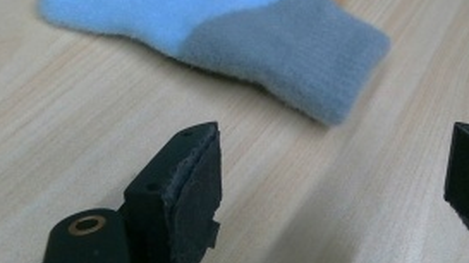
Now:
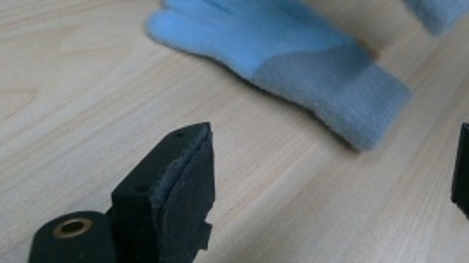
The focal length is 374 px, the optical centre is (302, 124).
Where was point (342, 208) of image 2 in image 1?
[311, 202]
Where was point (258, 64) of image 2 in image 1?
[184, 35]
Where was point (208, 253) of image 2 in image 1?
out of view
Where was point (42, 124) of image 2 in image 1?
out of view
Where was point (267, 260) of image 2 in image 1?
out of view
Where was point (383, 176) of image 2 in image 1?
[363, 151]
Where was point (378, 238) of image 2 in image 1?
[360, 231]
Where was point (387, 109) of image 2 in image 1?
[357, 67]
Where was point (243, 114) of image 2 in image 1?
[175, 102]
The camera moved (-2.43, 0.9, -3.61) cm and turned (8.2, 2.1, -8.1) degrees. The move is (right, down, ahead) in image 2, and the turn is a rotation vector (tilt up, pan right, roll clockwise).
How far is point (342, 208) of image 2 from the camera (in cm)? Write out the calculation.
Match in image 1: (311, 202)
Lens distortion: small
With the camera's turn undone = (311, 202) rotated by (-8.2, -2.1, 8.1) degrees = (282, 259)
Disparity in x = 282 - 342 = -60 px
Pixels from centre = 282 - 302 = -20 px
Depth = (focal length · move right - pixels from centre · move ahead) / disparity = (374 · (-2.43) - (-20) · (-3.61)) / (-60) = (-908.82 - 72.2) / (-60) = -981.02 / (-60) = 16.4 cm
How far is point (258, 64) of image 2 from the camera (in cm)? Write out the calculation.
Match in image 1: (184, 35)
Lens distortion: small
With the camera's turn undone = (184, 35) rotated by (-8.2, -2.1, 8.1) degrees = (182, 73)
Disparity in x = 182 - 258 = -76 px
Pixels from centre = 182 - 302 = -120 px
Depth = (focal length · move right - pixels from centre · move ahead) / disparity = (374 · (-2.43) - (-120) · (-3.61)) / (-76) = (-908.82 - 433.2) / (-76) = -1342.02 / (-76) = 17.7 cm
